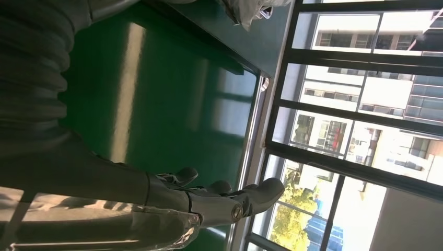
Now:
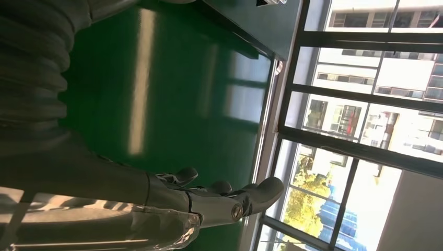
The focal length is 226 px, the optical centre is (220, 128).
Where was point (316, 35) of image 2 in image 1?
[303, 52]
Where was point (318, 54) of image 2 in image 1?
[306, 70]
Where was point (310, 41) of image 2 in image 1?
[297, 58]
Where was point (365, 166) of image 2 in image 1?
[351, 181]
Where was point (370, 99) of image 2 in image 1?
[354, 116]
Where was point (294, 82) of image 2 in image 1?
[282, 97]
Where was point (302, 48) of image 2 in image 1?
[289, 64]
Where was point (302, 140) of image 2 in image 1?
[289, 155]
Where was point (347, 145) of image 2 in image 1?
[333, 161]
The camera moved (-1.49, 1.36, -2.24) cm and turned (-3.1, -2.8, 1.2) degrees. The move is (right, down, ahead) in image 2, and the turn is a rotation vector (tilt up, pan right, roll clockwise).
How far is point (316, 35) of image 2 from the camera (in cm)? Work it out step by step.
Match in image 1: (303, 52)
Lens distortion: small
Corrected for the turn = (303, 52) rotated by (3.1, 2.8, -1.2) degrees = (316, 35)
Shift in x = 316 - 316 = 0 px, too small to triangulate
Depth ≈ 264.9 cm
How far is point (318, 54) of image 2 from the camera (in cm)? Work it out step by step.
Match in image 1: (306, 70)
Lens distortion: small
Corrected for the turn = (306, 70) rotated by (3.1, 2.8, -1.2) degrees = (319, 53)
Shift in x = 319 - 318 = 1 px, too small to triangulate
Depth ≈ 276.4 cm
